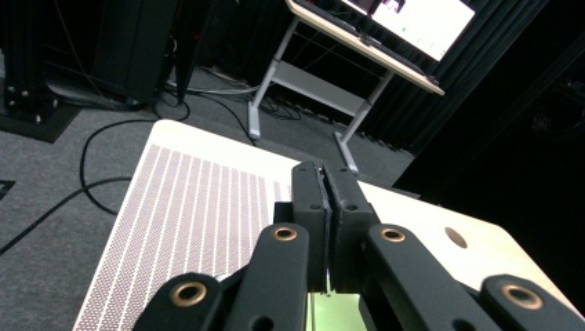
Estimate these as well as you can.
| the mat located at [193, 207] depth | 32.2 centimetres. |
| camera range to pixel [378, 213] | 49.6 centimetres. |
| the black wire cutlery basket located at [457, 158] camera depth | Can't see any black wire cutlery basket. |
